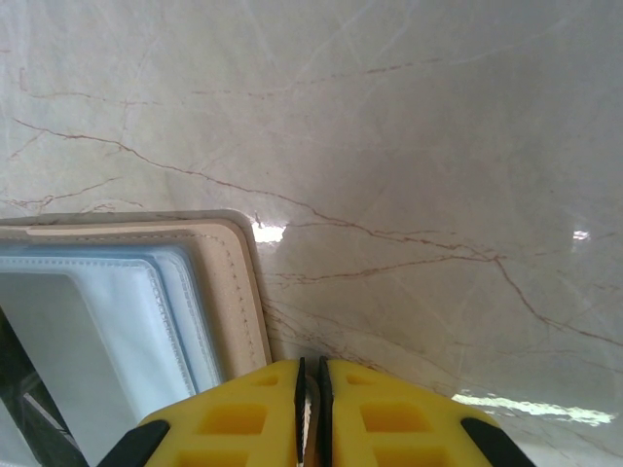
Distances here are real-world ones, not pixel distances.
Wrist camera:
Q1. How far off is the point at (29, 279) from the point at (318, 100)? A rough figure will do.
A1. I get 9 cm.

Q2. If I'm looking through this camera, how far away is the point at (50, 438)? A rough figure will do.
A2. It's about 13 cm away.

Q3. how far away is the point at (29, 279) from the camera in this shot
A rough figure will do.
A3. 10 cm, roughly.

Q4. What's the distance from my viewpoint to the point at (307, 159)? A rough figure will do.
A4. It's about 7 cm away.

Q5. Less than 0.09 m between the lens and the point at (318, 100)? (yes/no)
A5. Yes

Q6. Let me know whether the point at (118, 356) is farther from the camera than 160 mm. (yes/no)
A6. No

